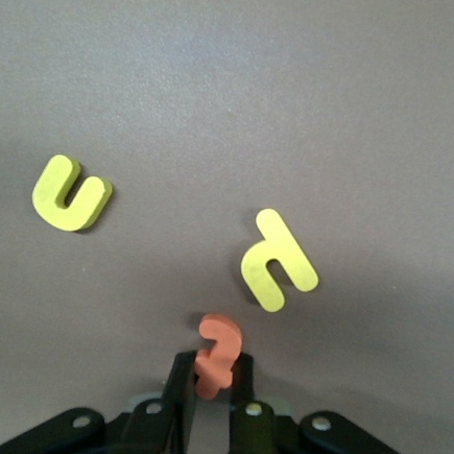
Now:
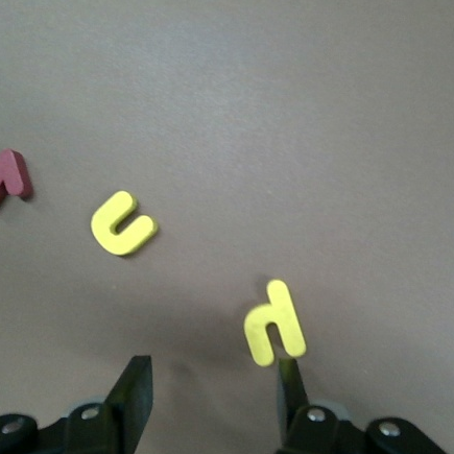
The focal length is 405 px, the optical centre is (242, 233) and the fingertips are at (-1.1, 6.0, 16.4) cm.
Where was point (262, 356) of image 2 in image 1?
[271, 301]
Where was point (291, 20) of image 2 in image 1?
out of view
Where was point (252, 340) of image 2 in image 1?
[254, 286]
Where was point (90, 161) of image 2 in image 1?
[11, 132]
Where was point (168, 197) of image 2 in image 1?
[113, 149]
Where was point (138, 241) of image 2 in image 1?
[93, 209]
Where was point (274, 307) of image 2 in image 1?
[270, 242]
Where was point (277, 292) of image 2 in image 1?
[269, 224]
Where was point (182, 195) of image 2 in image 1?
[128, 142]
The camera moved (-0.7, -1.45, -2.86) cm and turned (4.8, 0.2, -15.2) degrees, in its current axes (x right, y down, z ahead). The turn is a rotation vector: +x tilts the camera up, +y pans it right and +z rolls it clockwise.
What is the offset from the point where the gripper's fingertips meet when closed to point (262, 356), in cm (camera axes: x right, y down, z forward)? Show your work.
Match in image 1: (271, 301)
Lens distortion: small
Corrected for the turn = (271, 301) rotated by (-4.8, -0.2, 15.2) degrees = (246, 341)
Parallax in x = 246 - 262 = -16 px
Pixels from centre = 246 - 242 = 4 px
Depth = (focal length × move right - pixels from centre × move ahead) / parallax = (405 × (-0.7) - 4 × (-2.86)) / (-16) = (-283.5 - (-11.44)) / (-16) = -272.06 / (-16) = 17.0 cm
Right of the camera = (x - centre x) × depth / focal length = (262 - 242) × 17.0 / 405 = 0.8 cm
Down from the camera = (y - centre y) × depth / focal length = (356 - 233) × 17.0 / 405 = 5.2 cm
From the fingertips = (right, down, depth) - fingertips = (0.8, 5.2, 17.0) - (-1.1, 6.0, 16.4) = (1.9, -0.8, 0.6) cm
Between the fingers? maybe
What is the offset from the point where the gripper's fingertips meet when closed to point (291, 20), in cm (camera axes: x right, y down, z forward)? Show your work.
Match in image 1: out of view, so can't triangulate
Depth by eye ≈ 18.2 cm
Right of the camera = (x - centre x) × depth / focal length = (291 - 242) × 18.2 / 405 = 2.2 cm
Down from the camera = (y - centre y) × depth / focal length = (20 - 233) × 18.2 / 405 = -9.6 cm
From the fingertips = (right, down, depth) - fingertips = (2.2, -9.6, 18.2) - (-1.1, 6.0, 16.4) = (3.3, -15.6, 1.8) cm
Between the fingers? no
